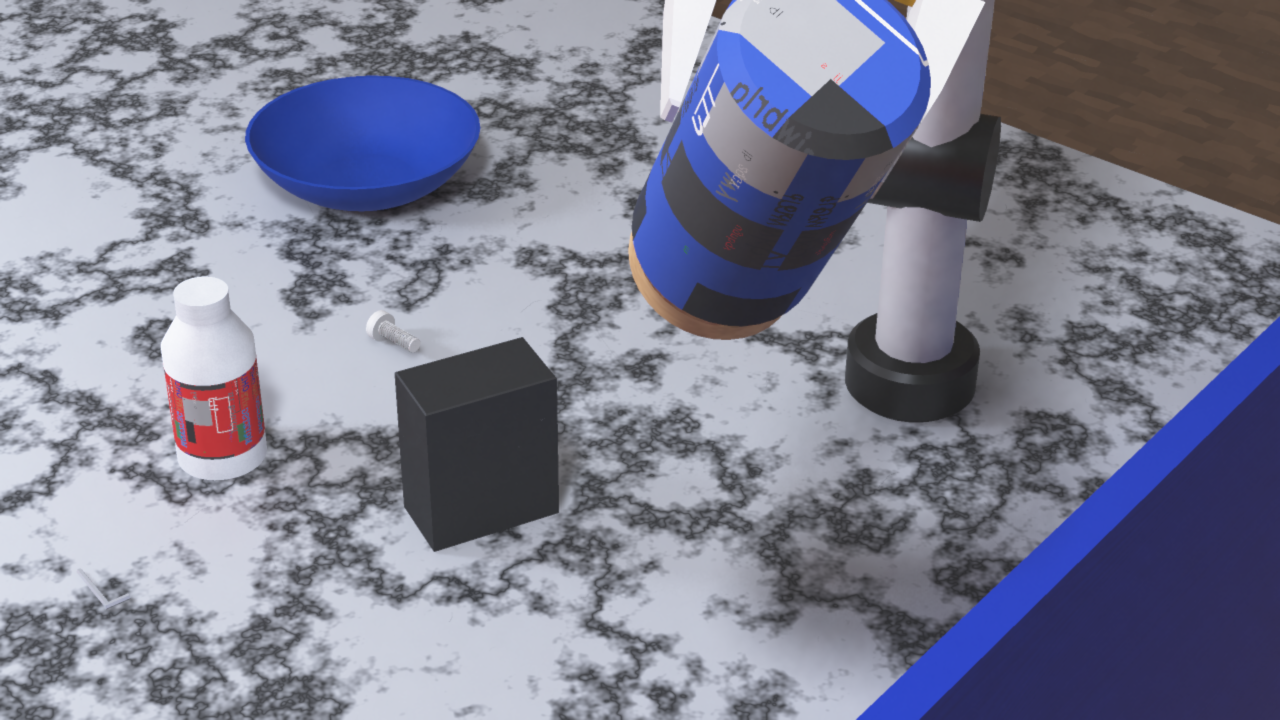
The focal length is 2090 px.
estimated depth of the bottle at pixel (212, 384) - 116.6 centimeters
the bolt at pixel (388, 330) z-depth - 130.8 centimeters
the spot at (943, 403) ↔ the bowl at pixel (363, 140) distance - 50.4 centimeters
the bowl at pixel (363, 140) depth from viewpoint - 151.7 centimeters
